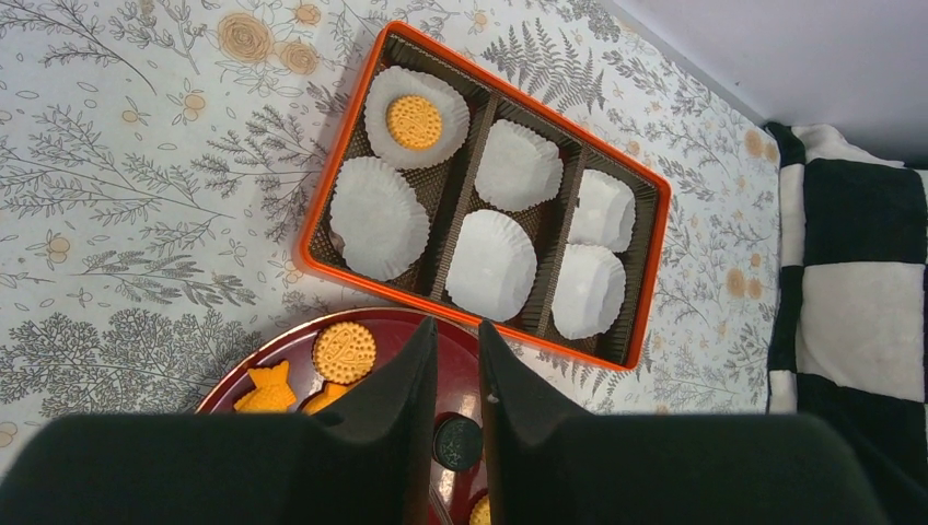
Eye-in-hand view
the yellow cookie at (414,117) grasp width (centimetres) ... 4.7
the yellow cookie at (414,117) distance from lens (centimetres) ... 40.2
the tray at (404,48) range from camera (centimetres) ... 38.1
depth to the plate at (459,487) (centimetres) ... 40.7
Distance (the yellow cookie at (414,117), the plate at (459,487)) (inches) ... 12.7
